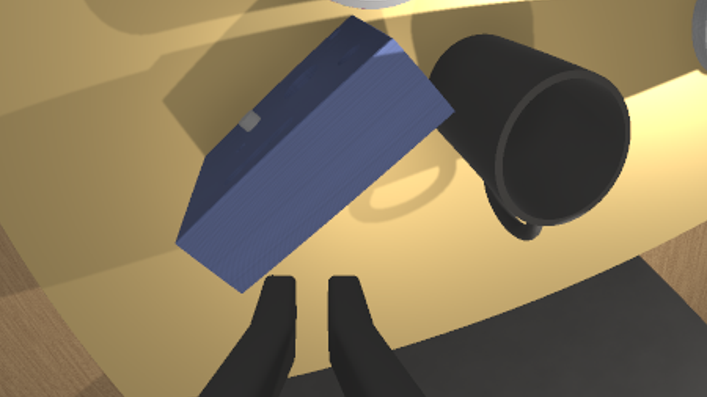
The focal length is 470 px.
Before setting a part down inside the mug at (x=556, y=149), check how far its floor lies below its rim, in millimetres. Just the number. 107
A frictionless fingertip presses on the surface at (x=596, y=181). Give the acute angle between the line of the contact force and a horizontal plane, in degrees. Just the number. 0
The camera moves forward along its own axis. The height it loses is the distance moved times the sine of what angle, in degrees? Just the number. 61
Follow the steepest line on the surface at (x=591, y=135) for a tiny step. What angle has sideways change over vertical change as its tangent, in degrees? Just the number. 0
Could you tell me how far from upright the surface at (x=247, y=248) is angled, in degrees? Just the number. 90
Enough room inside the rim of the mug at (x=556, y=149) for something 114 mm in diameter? nope
